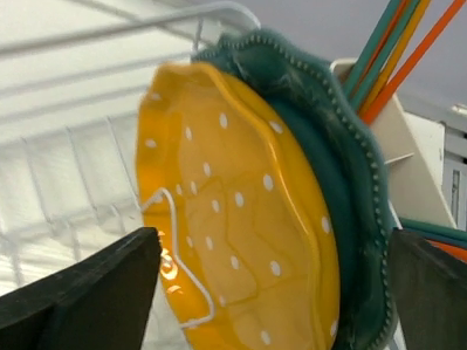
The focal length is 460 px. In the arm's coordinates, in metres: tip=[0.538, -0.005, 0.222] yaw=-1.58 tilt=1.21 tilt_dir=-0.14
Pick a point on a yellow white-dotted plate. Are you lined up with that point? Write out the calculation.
Yellow white-dotted plate: pixel (240, 246)
Going straight down, the gripper lands at: (190, 284)
Error right in the image ~ 0.016 m
Error up in the image ~ 0.014 m
Image right, in the arm's axes = (cos(yaw), sin(yaw)) = (cos(-1.58), sin(-1.58)) = (-0.009, -1.000)
Image up, in the arm's axes = (-sin(yaw), cos(yaw)) = (1.000, -0.009)
Move = error right * image right + error up * image up = 0.016 * (-0.009, -1.000) + 0.014 * (1.000, -0.009) = (0.014, -0.016) m
New position = tip + move = (0.538, -0.005) + (0.014, -0.016) = (0.552, -0.021) m
Length of the move = sqrt(0.014**2 + (-0.016)**2) = 0.021 m
Lined up (within 0.02 m)? 0.021 >= 0.02, so no
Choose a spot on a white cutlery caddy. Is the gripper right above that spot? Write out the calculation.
White cutlery caddy: pixel (416, 164)
Going straight down, the gripper lands at: (190, 284)
Error right in the image ~ 0.119 m
Error up in the image ~ 0.067 m
Image right, in the arm's axes = (cos(yaw), sin(yaw)) = (cos(-1.58), sin(-1.58)) = (-0.009, -1.000)
Image up, in the arm's axes = (-sin(yaw), cos(yaw)) = (1.000, -0.009)
Move = error right * image right + error up * image up = 0.119 * (-0.009, -1.000) + 0.067 * (1.000, -0.009) = (0.066, -0.120) m
New position = tip + move = (0.538, -0.005) + (0.066, -0.120) = (0.604, -0.125) m
Length of the move = sqrt(0.066**2 + (-0.120)**2) = 0.137 m
Lined up (within 0.02 m)? 0.137 >= 0.02, so no
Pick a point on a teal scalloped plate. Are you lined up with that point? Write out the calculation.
Teal scalloped plate: pixel (363, 211)
Going straight down, the gripper lands at: (190, 284)
Error right in the image ~ 0.051 m
Error up in the image ~ 0.019 m
Image right, in the arm's axes = (cos(yaw), sin(yaw)) = (cos(-1.58), sin(-1.58)) = (-0.009, -1.000)
Image up, in the arm's axes = (-sin(yaw), cos(yaw)) = (1.000, -0.009)
Move = error right * image right + error up * image up = 0.051 * (-0.009, -1.000) + 0.019 * (1.000, -0.009) = (0.019, -0.051) m
New position = tip + move = (0.538, -0.005) + (0.019, -0.051) = (0.557, -0.056) m
Length of the move = sqrt(0.019**2 + (-0.051)**2) = 0.054 m
Lined up (within 0.02 m)? 0.054 >= 0.02, so no
